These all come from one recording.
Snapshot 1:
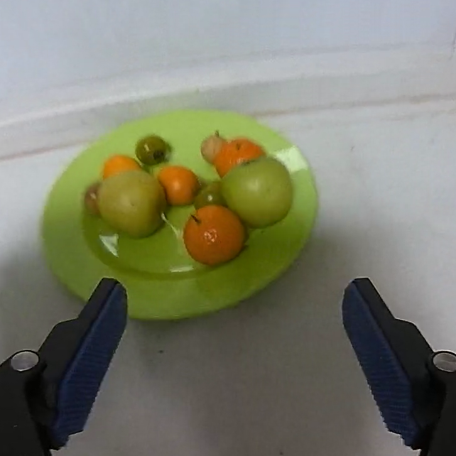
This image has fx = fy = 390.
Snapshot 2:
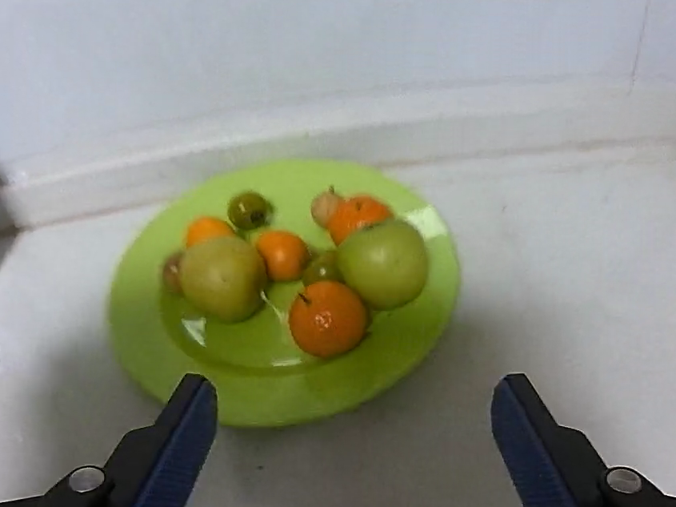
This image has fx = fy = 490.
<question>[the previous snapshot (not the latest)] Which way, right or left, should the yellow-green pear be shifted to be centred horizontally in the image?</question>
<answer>right</answer>
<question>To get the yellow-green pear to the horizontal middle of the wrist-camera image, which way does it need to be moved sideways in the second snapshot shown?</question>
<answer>right</answer>
